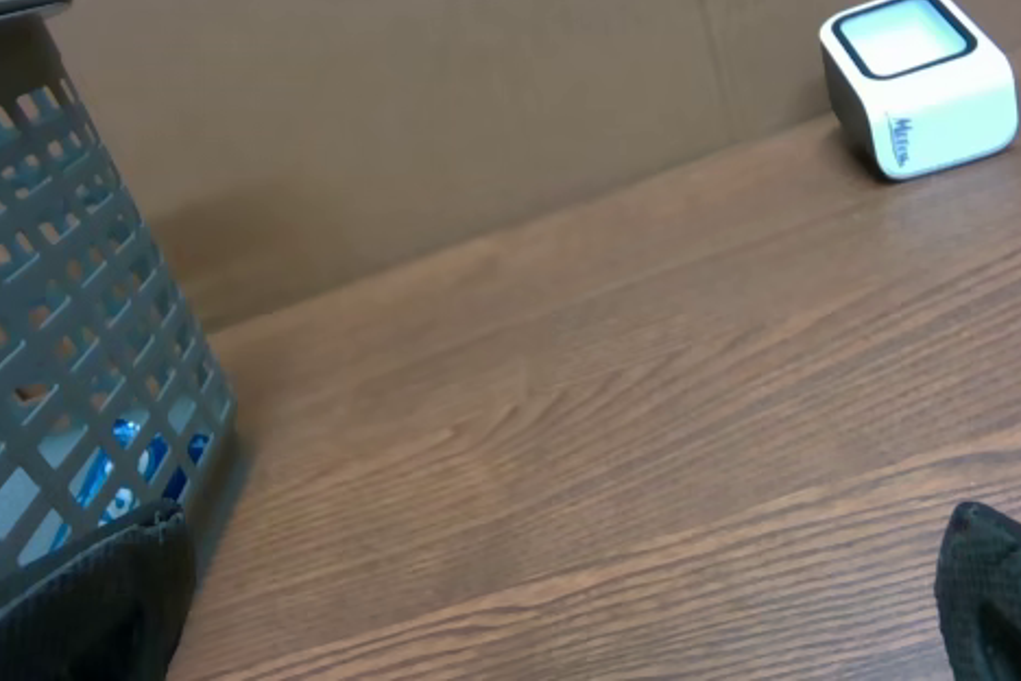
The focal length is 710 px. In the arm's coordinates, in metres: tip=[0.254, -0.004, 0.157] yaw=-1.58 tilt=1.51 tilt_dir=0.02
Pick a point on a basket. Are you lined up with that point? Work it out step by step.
Basket: at (7, 335)
Where the gripper would land, going straight down: below the picture
Error right in the picture ≈ -0.229 m
Error up in the picture ≈ 0.163 m
Picture right, in the arm's axes = (cos(yaw), sin(yaw)) = (cos(-1.58), sin(-1.58)) = (-0.009, -1.000)
Picture up, in the arm's axes = (-sin(yaw), cos(yaw)) = (1.000, -0.009)
Move = error right × picture right + error up × picture up = -0.229 × (-0.009, -1.000) + 0.163 × (1.000, -0.009) = (0.165, 0.228) m
New position = tip + move = (0.254, -0.004) + (0.165, 0.228) = (0.419, 0.224) m
Distance to move = √(0.165² + 0.228²) = 0.281 m
Lined up (within 0.02 m)? 0.281 ≥ 0.02, so no
